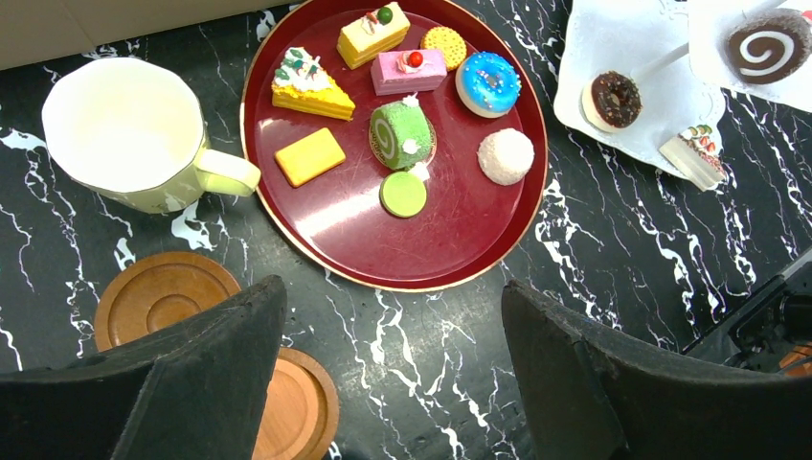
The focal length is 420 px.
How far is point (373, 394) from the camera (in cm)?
37.2
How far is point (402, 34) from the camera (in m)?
0.400
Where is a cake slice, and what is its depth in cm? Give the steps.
Position in the image: (308, 93)
Edge pixels: (310, 112), (319, 64)
Size in pixels = sqrt((319 - 310)^2 + (112 - 64)^2) = 49 px
True size: about 4.4 cm
Depth = focal length * true size / size in pixels = 420 * 4.4 / 49 = 37.7 cm
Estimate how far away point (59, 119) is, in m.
0.230
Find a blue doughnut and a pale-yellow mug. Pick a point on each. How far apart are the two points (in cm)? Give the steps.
Blue doughnut: at (491, 83), depth: about 41.6 cm
Pale-yellow mug: at (123, 115), depth: about 24.1 cm
Offset in the image plane: about 26.9 cm
Depth offset = 41.6 - 24.1 = 17.5 cm
Distance = sqrt(offset in the image plane^2 + depth offset^2) = sqrt(26.9^2 + 17.5^2) = 32.1 cm
